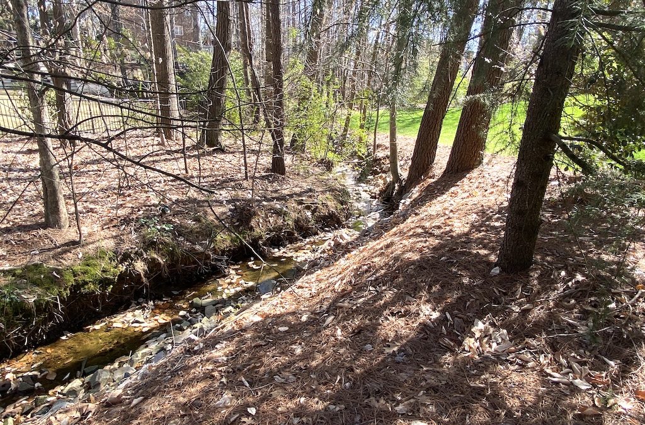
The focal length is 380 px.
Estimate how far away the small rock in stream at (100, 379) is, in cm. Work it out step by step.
Edge pixels: (88, 380), (111, 374)
True span ≈ 25.9 cm
Span in the image = sqrt((111 - 88)^2 + (380 - 374)^2) = 24 px
Depth = focal length * true span / span in the image = 380 * 25.9 / 24 = 410.1 cm
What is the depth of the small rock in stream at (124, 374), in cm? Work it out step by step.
Edge pixels: (113, 378), (133, 367)
True span ≈ 25.3 cm
Span in the image = sqrt((133 - 113)^2 + (378 - 367)^2) = 23 px
Depth = focal length * true span / span in the image = 380 * 25.3 / 23 = 418.0 cm
